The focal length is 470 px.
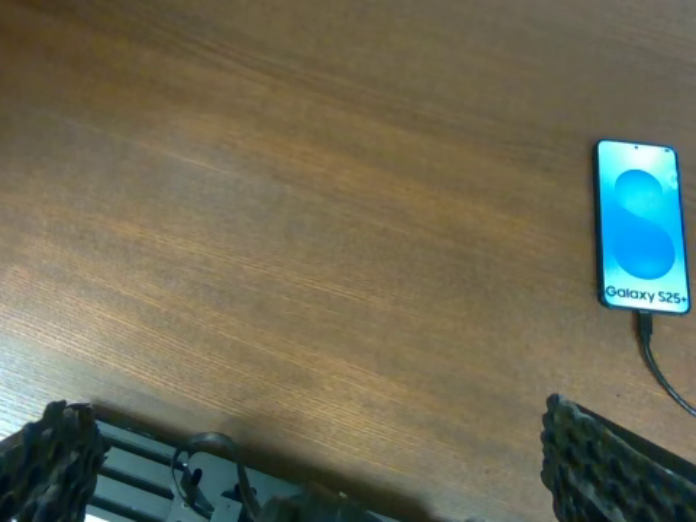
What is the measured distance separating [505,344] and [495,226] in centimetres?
10.2

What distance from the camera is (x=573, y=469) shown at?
0.284ft

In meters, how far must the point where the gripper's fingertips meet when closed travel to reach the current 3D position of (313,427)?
0.286

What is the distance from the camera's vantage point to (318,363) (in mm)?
377

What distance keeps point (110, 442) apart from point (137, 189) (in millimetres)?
207

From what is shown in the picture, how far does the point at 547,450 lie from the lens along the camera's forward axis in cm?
9.8

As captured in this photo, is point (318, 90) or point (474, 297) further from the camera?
point (318, 90)

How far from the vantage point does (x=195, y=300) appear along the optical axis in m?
0.380

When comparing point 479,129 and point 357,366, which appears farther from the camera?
point 479,129

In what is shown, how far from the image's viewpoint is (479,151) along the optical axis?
0.439 m

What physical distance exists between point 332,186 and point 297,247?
0.064m

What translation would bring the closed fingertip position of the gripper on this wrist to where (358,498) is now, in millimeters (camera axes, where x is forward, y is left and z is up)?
(259, -13, -145)

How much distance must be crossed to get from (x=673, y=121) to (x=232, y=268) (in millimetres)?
441

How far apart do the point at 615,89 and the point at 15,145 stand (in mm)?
564

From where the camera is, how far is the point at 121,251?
1.262ft

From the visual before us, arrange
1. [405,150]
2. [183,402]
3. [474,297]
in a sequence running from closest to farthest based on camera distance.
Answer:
[183,402]
[474,297]
[405,150]

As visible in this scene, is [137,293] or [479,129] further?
[479,129]

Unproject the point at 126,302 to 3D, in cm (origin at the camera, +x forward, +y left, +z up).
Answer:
(37.5, 18.1, -3.4)

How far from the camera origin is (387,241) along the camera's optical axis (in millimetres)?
408

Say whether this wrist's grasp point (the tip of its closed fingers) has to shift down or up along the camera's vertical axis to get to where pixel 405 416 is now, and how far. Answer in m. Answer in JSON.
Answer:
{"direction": "down", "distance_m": 0.089}

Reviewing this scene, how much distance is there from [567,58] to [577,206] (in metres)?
0.157

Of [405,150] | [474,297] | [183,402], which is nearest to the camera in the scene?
[183,402]

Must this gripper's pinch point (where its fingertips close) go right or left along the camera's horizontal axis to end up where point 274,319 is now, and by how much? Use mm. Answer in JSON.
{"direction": "left", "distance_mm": 54}

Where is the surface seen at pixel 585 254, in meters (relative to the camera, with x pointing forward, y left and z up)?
(0.422, -0.208, 0.006)

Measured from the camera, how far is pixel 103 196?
0.395 metres

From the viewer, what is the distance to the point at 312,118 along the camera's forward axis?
0.432 metres

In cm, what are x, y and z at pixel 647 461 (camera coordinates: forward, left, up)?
(7.1, -4.4, -3.0)
